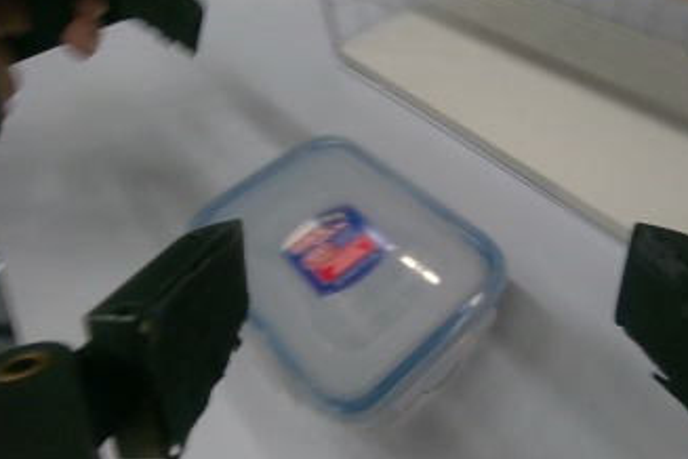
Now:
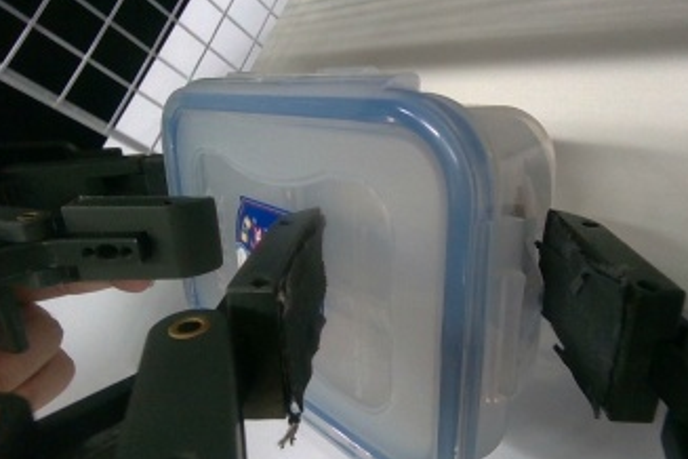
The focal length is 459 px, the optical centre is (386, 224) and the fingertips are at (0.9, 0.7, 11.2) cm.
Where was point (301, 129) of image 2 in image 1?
[571, 51]
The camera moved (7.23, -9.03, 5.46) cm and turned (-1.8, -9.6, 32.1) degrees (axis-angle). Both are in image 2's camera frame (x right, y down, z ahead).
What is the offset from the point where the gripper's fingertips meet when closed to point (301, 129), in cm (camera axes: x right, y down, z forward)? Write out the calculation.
Same point in image 1: (571, 51)
Lens distortion: small
Corrected for the turn = (571, 51) rotated by (1.8, 9.6, -32.1) degrees = (528, -77)
Parallax in x = 528 - 301 = 227 px
Pixels from centre = 528 - 386 = 142 px
Depth = (focal length * move right - pixels from centre * move ahead) / parallax = (459 * 7.23 - 142 * 5.46) / 227 = (3318.57 - 775.32) / 227 = 2543.25 / 227 = 11.2 cm
Right of the camera = (x - centre x) * depth / focal length = (301 - 386) * 11.2 / 459 = -2.1 cm
Down from the camera = (y - centre y) * depth / focal length = (129 - 224) * 11.2 / 459 = -2.3 cm
From the fingertips = (right, down, depth) - fingertips = (-2.1, -2.3, 11.2) - (0.9, 0.7, 11.2) = (-3.0, -3.0, 0.0) cm
Between the fingers? no
